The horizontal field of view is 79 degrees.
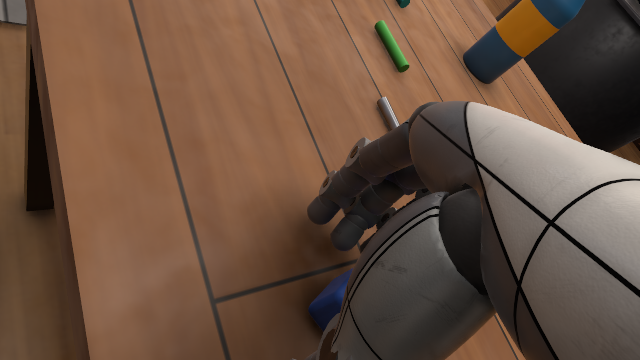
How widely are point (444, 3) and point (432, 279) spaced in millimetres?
609

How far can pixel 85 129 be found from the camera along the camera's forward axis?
0.18 metres

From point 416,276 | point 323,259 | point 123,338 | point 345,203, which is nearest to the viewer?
point 416,276

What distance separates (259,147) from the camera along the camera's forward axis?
0.24 meters

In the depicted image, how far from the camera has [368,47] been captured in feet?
1.26

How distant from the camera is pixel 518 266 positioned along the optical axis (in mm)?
65

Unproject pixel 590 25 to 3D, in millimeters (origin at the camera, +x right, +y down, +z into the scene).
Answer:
(1641, -937, 2356)

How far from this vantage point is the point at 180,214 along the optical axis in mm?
190

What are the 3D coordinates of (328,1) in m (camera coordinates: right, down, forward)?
(0.008, -0.178, 0.387)

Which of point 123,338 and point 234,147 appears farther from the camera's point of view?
point 234,147

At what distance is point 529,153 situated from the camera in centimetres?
7.8

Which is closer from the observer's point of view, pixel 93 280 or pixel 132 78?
pixel 93 280

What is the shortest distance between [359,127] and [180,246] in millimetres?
175

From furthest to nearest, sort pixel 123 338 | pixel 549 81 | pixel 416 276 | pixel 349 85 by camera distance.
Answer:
pixel 549 81 > pixel 349 85 > pixel 123 338 > pixel 416 276

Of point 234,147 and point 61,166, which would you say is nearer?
point 61,166

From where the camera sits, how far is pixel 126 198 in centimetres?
18.0

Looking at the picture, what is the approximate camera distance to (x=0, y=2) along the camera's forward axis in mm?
1064

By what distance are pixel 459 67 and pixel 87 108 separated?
43.2 centimetres

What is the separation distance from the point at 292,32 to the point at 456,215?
279mm

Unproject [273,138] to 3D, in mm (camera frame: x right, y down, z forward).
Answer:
(-30, -27, 251)

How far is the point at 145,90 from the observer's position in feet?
0.71

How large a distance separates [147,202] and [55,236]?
0.86 m

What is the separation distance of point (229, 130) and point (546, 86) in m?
2.89
